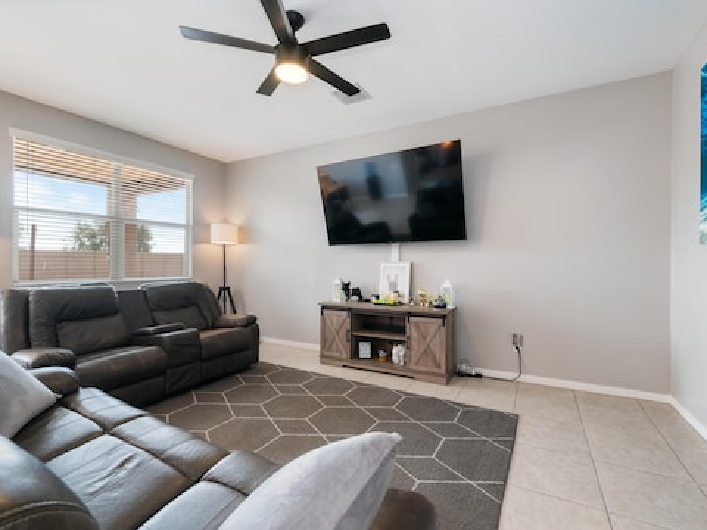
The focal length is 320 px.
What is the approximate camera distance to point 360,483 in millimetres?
625

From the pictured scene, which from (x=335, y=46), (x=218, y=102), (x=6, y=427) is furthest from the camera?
(x=218, y=102)

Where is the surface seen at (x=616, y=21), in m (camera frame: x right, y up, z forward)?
(1.77, 1.63, 2.05)

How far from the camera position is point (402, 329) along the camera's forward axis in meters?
3.67

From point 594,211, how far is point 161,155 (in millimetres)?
5139

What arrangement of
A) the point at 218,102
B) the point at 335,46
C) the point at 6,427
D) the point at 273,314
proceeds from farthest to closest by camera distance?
the point at 273,314 → the point at 218,102 → the point at 335,46 → the point at 6,427

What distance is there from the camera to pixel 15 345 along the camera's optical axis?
2.66 meters

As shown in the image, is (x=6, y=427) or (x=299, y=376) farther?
(x=299, y=376)

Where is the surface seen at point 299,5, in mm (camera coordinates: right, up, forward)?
(-323, 1627, 2056)

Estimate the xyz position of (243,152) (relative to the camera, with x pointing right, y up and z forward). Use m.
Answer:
(-1.56, 1.64, 4.83)

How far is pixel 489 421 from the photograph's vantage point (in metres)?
2.34

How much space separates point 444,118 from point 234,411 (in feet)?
11.5

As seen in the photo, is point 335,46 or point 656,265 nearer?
point 335,46

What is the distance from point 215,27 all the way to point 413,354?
10.3 feet

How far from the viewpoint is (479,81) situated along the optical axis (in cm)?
282

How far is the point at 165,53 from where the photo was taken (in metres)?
2.62

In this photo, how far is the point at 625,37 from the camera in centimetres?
219

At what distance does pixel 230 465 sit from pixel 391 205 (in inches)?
115

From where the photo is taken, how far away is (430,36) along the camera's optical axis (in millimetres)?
2270

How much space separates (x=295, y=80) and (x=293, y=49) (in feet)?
0.72

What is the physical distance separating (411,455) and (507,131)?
9.97ft

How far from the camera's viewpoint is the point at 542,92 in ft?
9.65

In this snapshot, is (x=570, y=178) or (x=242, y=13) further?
(x=570, y=178)
